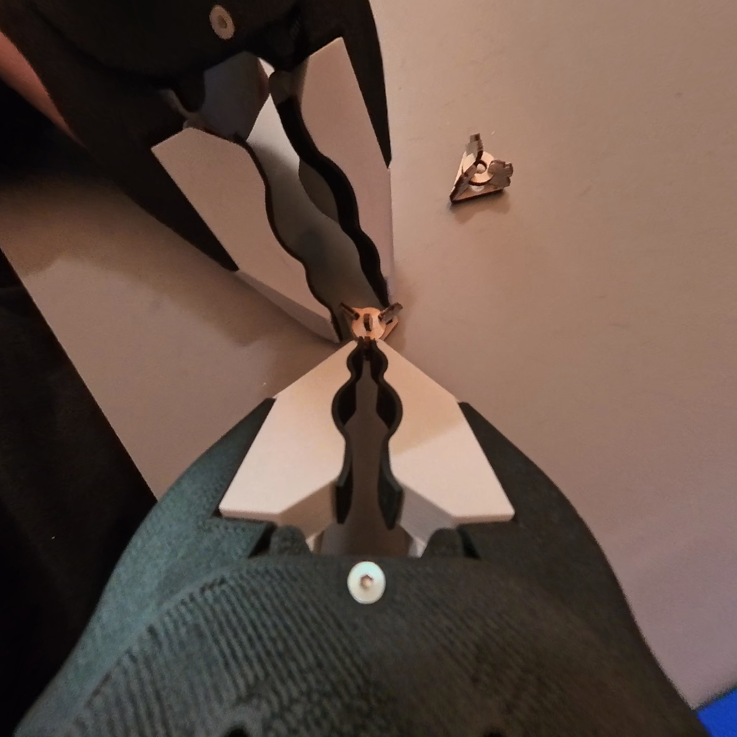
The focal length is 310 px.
Q1. Need depth of the surface at (634, 114) from the camera.
A1. The depth is 17 cm.

Q2. Is the surface at (729, 653) nearer than 8.3 cm to the camera or not? True or false?
A2. False.

Q3. I'd like the distance from the camera to the surface at (465, 237).
A3. Around 17 cm.

Q4. How far does the surface at (573, 206) sit from the surface at (505, 261)?
A4. It's about 5 cm.

